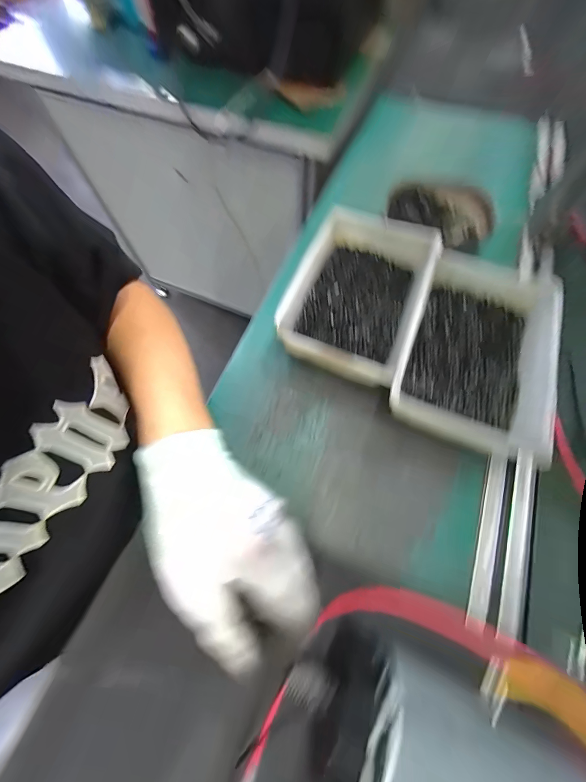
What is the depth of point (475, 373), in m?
0.26
